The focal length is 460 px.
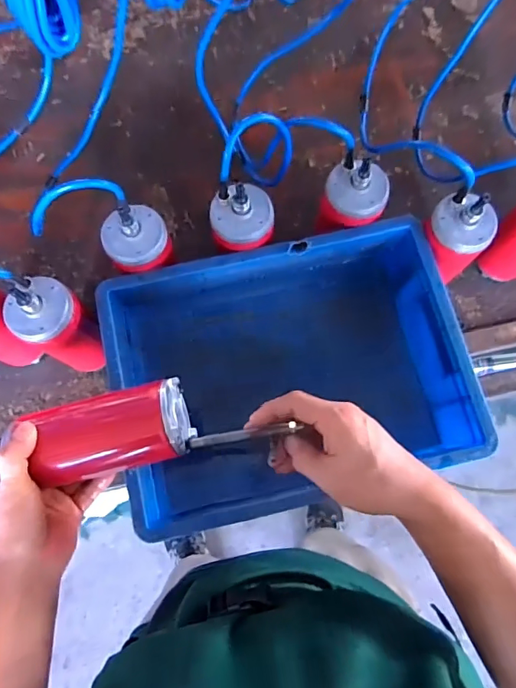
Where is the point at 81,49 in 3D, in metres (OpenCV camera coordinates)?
(-0.301, -0.504, 0.793)

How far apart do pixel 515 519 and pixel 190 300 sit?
47.46 inches

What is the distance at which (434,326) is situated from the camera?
56.4 centimetres

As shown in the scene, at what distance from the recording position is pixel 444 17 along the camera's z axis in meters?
0.85

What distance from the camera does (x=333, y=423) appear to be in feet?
1.28

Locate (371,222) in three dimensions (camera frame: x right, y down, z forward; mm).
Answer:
(139, -148, 567)

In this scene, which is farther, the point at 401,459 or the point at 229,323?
the point at 229,323

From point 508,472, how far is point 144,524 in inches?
48.65

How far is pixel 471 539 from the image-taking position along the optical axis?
0.35 metres

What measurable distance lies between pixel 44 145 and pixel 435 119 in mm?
649

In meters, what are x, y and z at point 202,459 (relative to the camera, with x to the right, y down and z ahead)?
(-0.074, 0.154, 0.617)

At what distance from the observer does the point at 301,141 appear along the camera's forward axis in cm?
75.1

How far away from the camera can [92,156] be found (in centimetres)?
75.1

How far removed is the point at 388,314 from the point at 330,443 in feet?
0.99

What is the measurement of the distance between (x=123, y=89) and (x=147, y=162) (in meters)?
0.14

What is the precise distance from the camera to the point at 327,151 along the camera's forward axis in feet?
2.47

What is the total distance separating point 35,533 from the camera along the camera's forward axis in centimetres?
41.0

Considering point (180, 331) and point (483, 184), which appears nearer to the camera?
point (180, 331)

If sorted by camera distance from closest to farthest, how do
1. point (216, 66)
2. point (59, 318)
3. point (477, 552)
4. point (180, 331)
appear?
point (477, 552), point (59, 318), point (180, 331), point (216, 66)

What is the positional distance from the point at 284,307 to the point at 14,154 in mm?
505

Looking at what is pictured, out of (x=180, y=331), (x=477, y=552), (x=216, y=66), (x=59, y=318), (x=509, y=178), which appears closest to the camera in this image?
(x=477, y=552)

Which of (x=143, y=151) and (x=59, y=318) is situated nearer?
(x=59, y=318)

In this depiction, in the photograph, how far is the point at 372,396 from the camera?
0.63 meters
